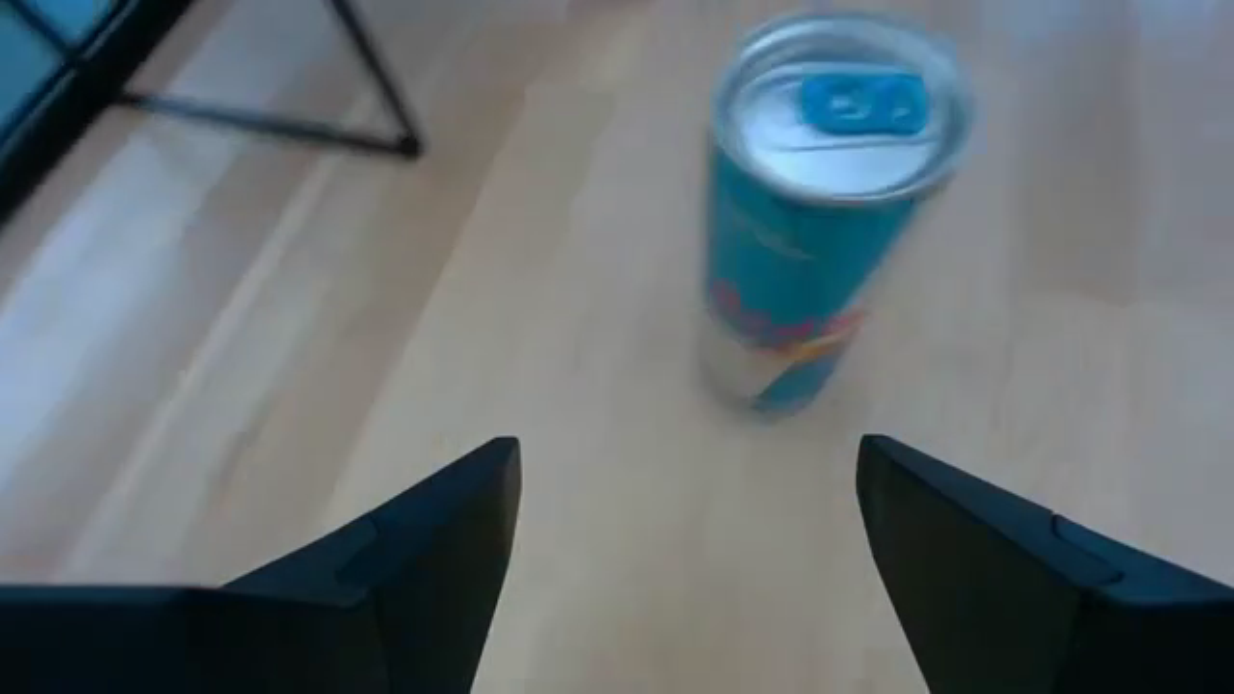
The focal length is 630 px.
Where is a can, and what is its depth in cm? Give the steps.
Pixel: (841, 106)
Endpoints: (712, 146), (885, 248)
Apparent size = √((885 - 712)² + (248 - 146)²) = 201 px
Actual size ≈ 4.4 cm
Depth = focal length · actual size / apparent size = 630 · 4.4 / 201 = 13.8 cm
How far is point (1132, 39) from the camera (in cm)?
29.7
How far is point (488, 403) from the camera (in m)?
0.25
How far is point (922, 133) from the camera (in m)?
0.13
